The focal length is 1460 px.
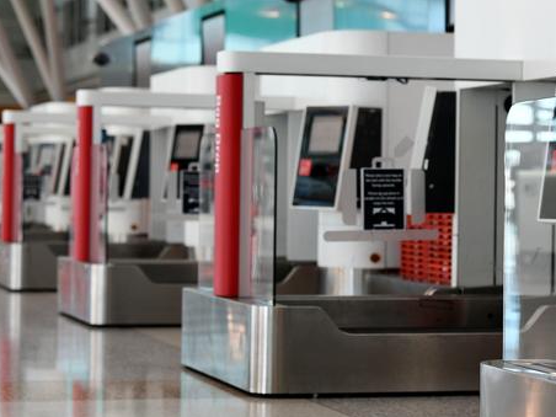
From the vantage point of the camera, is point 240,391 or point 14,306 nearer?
point 240,391

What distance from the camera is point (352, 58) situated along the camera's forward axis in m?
9.03

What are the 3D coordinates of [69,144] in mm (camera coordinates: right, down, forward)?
(-3081, -945, 21498)

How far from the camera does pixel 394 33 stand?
11.8 metres

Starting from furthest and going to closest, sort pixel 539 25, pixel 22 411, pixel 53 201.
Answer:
1. pixel 53 201
2. pixel 539 25
3. pixel 22 411

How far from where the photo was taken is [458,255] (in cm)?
1006

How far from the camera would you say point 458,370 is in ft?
28.8

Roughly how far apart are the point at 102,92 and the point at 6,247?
385 centimetres

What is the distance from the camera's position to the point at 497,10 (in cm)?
978

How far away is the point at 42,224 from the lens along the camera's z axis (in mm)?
21748

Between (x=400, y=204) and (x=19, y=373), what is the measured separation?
8.96 ft

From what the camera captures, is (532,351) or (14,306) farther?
(14,306)

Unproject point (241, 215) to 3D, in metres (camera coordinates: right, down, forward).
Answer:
(-0.23, 0.05, 9.13)

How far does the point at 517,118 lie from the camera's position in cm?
579

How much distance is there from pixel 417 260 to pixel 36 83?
52184mm

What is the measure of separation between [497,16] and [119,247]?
742 centimetres

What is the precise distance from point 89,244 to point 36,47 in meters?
20.3

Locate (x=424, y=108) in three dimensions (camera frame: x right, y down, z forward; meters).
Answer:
(1.01, -0.69, 10.08)

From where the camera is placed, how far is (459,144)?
9.90 m

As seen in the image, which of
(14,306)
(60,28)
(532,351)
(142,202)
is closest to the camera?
(532,351)

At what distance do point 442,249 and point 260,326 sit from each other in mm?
2775

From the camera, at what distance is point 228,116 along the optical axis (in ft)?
29.9

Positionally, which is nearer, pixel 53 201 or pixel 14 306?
pixel 14 306
